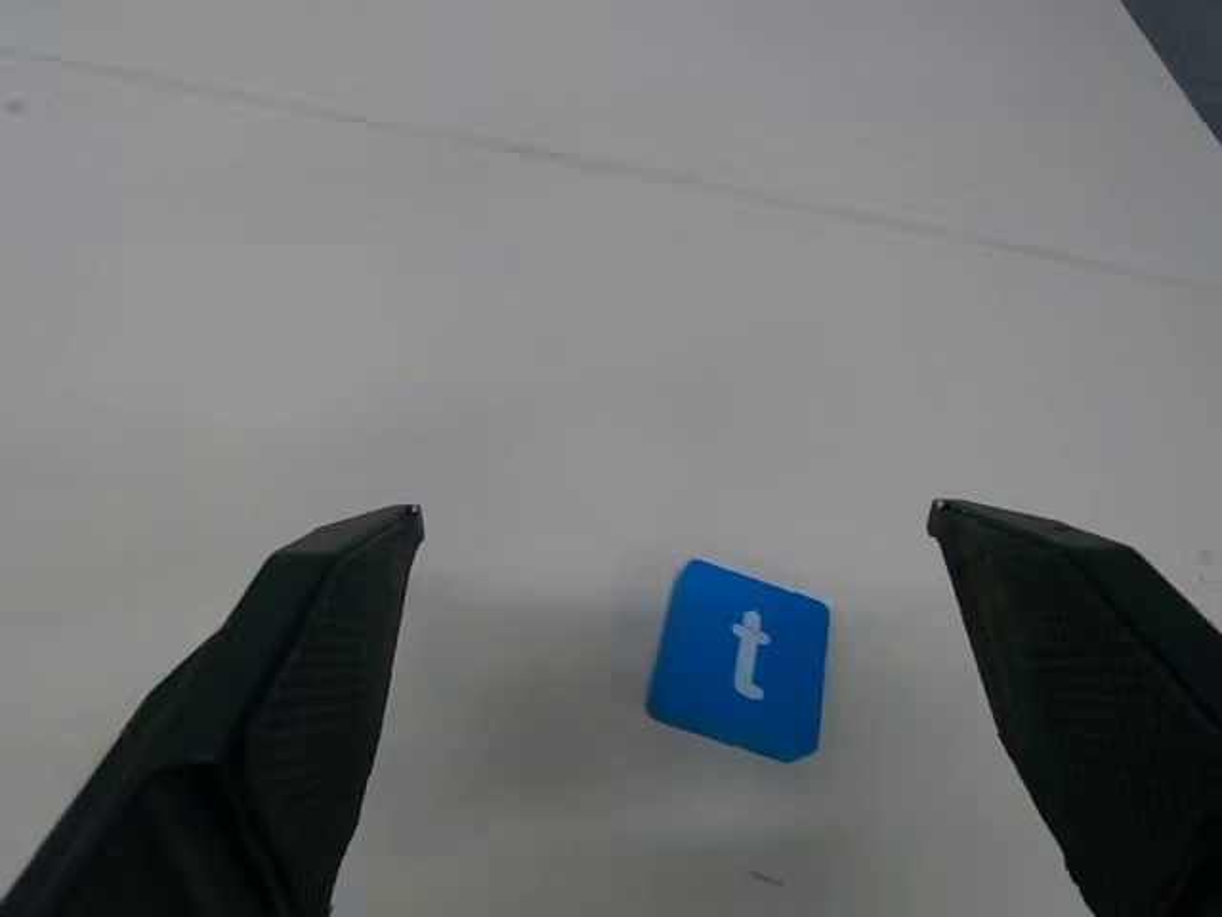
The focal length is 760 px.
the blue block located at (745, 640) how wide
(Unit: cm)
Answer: 3.4 cm.
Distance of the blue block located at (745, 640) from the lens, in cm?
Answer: 15.7 cm.
